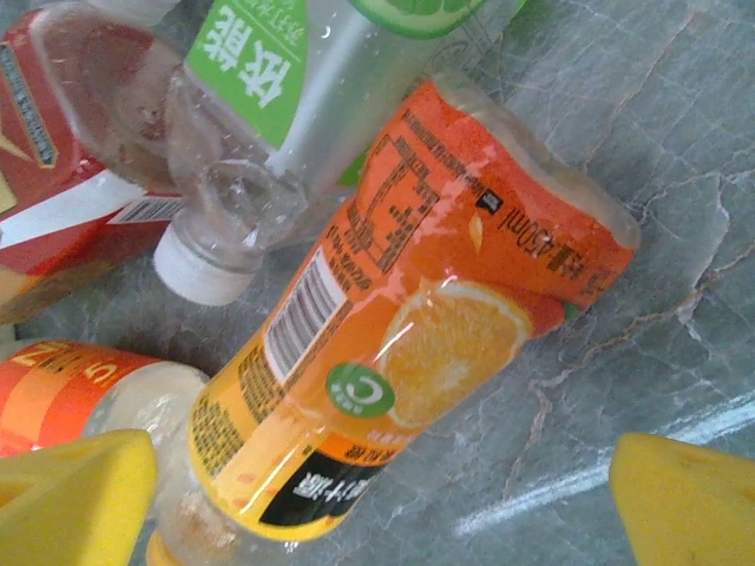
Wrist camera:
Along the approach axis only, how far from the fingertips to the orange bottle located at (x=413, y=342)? The orange bottle located at (x=413, y=342) is 0.015 m ahead.
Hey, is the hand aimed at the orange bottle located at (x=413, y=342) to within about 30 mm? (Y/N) Y
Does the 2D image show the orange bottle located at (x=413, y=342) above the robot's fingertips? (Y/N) Y.
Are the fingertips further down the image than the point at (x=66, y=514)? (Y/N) N.
